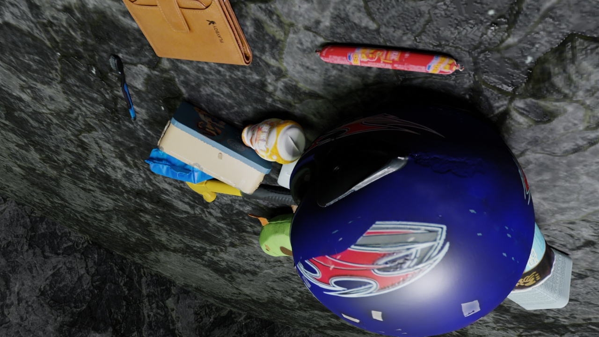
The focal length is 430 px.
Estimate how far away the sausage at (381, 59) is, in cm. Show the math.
Edge pixels: (316, 51), (462, 66)
Physical span across the line of sight ~ 15.2 cm
Span in pixels = sqrt((462 - 316)**2 + (66 - 51)**2) = 147 px
Distance = focal length * physical span / span in pixels = 430 * 15.2 / 147 = 44.5 cm
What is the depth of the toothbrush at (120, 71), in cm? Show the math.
Edge pixels: (111, 55), (135, 119)
Physical span across the line of sight ~ 11.4 cm
Span in pixels = sqrt((135 - 111)**2 + (119 - 55)**2) = 68 px
Distance = focal length * physical span / span in pixels = 430 * 11.4 / 68 = 72.1 cm
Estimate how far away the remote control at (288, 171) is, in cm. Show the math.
Edge pixels: (298, 158), (288, 189)
Physical span across the line of sight ~ 5.5 cm
Span in pixels = sqrt((298 - 288)**2 + (189 - 158)**2) = 33 px
Distance = focal length * physical span / span in pixels = 430 * 5.5 / 33 = 71.7 cm
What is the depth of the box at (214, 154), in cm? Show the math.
Edge pixels: (168, 122), (267, 173)
Physical span across the line of sight ~ 17.7 cm
Span in pixels = sqrt((267 - 168)**2 + (173 - 122)**2) = 111 px
Distance = focal length * physical span / span in pixels = 430 * 17.7 / 111 = 68.6 cm
